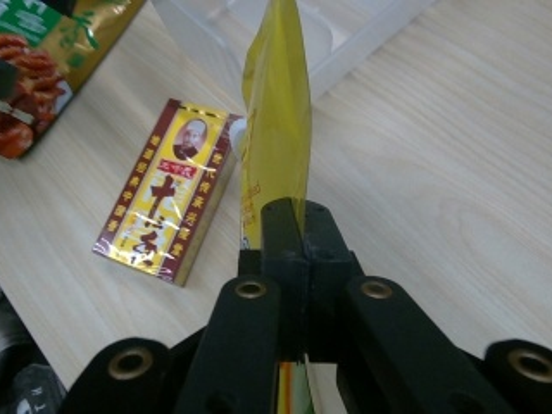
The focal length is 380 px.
[request] How far does the camera sit from the spot at pixel [116, 221]?
a. 128 mm b. 238 mm c. 69 mm d. 443 mm
[reply] b
[request] Camera distance of the spot at pixel [407, 211]?
a. 112 mm b. 251 mm c. 167 mm
[reply] b
[request] Find the depth of the spot at pixel [359, 107].
a. 197 mm b. 396 mm c. 279 mm d. 139 mm
[reply] c
[request] Okay, the spot at pixel [78, 59] versus the spot at pixel [75, 204]: which one's closer to the camera?
a. the spot at pixel [78, 59] b. the spot at pixel [75, 204]
[reply] b
[request] distance from the spot at pixel [407, 211] to the spot at pixel [123, 123]?
a. 431 mm b. 222 mm c. 838 mm
[reply] b
